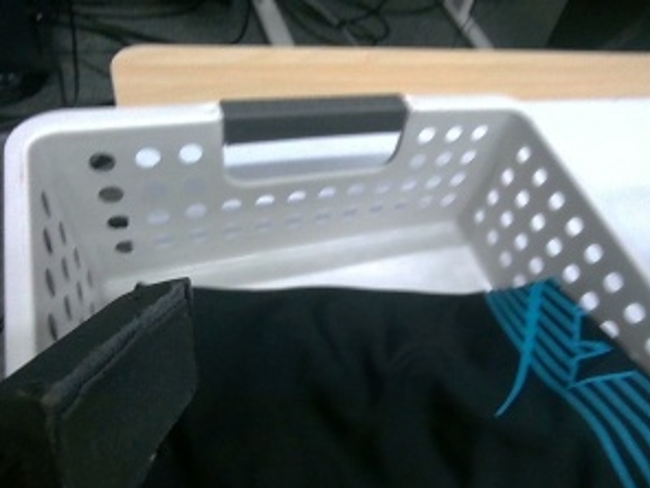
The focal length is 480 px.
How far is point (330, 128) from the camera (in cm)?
19.5
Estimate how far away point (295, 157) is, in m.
0.212
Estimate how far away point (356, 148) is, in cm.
21.9
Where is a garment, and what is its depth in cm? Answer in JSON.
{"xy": [396, 409], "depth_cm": 18.3}
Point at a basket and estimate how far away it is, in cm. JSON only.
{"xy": [394, 192], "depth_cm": 24.4}
